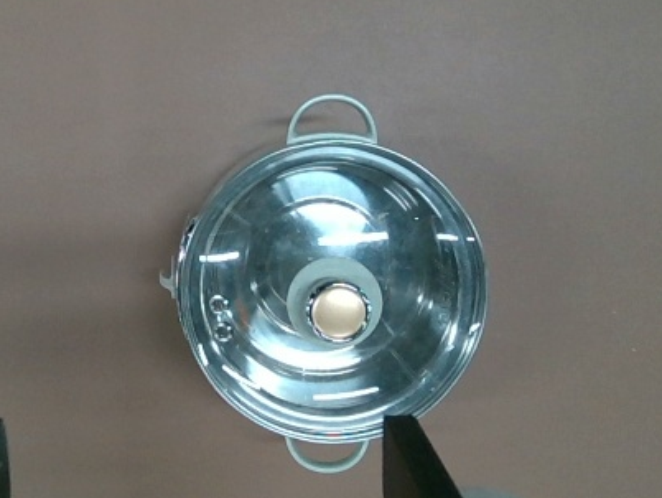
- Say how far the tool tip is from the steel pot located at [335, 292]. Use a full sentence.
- The distance separating the steel pot located at [335, 292] from the fingertips is 30 cm.
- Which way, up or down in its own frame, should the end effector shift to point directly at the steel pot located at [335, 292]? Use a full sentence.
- For pointing at the steel pot located at [335, 292], the required vertical shift in gripper coordinates is down.
